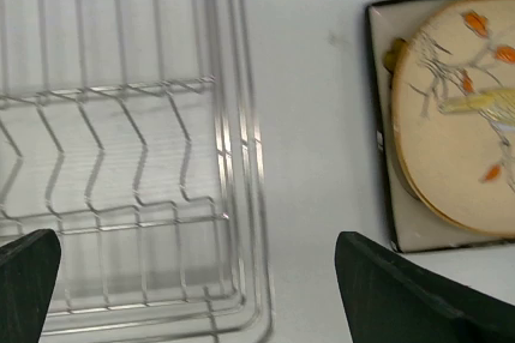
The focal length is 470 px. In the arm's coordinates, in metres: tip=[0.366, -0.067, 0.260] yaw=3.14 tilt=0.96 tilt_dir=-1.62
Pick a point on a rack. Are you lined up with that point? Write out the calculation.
Rack: pixel (121, 155)
Where the gripper would land, going straight down: (191, 228)
Error right in the image ≈ -0.058 m
Error up in the image ≈ 0.060 m
Image right, in the arm's axes = (cos(yaw), sin(yaw)) = (cos(3.14), sin(3.14)) = (-1.000, 0.002)
Image up, in the arm's axes = (-sin(yaw), cos(yaw)) = (-0.002, -1.000)
Move = error right × image right + error up × image up = -0.058 × (-1.000, 0.002) + 0.060 × (-0.002, -1.000) = (0.058, -0.060) m
Target = tip + move = (0.366, -0.067) + (0.058, -0.060) = (0.424, -0.127) m
Length of the move = √(0.058² + (-0.060)²) = 0.083 m
Lined up (within 0.02 m)? 0.083 ≥ 0.02, so no
